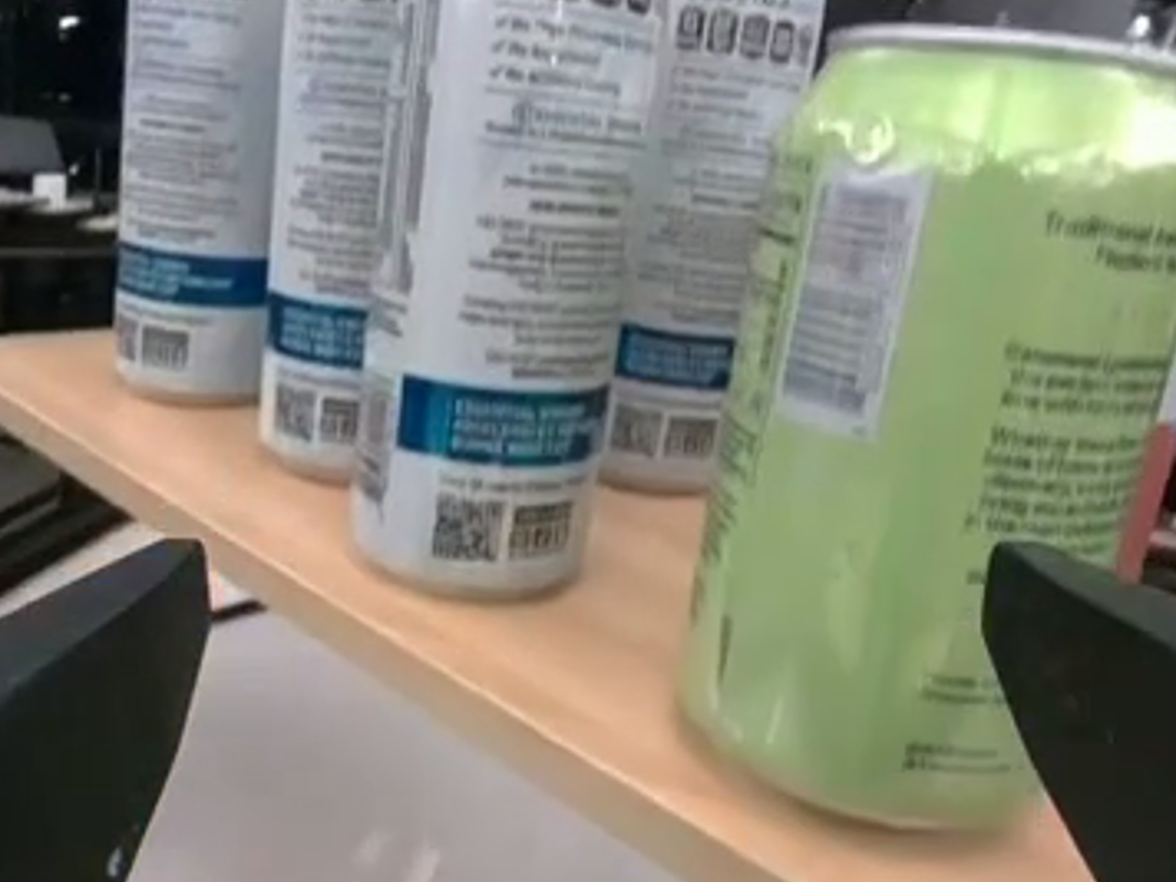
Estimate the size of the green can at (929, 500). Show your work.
Actual size ≈ 11.8 cm
Edge pixels: (863, 818), (1026, 36)
Apparent size = sqrt((1026 - 863)^2 + (818 - 36)^2) = 799 px
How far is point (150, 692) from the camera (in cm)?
9.3
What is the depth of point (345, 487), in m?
0.299
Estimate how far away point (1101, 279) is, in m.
0.144
